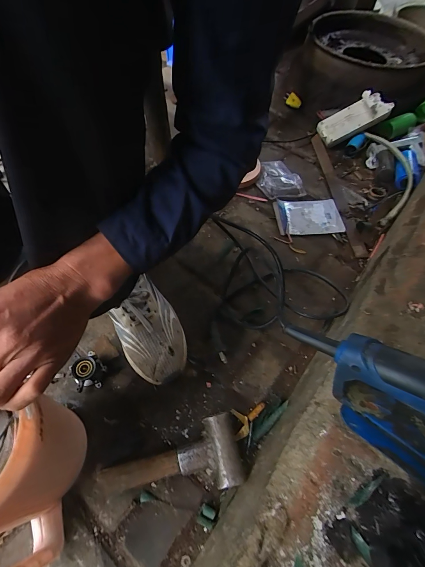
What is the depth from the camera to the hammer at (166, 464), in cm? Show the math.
Opposite edges: (98, 485), (239, 448)
True size across the line of sight ≈ 20.0 cm
Apparent size = sqrt((239 - 98)^2 + (485 - 448)^2) = 146 px
Focal length ≈ 290 px
Depth = focal length * true size / apparent size = 290 * 20.0 / 146 = 39.7 cm
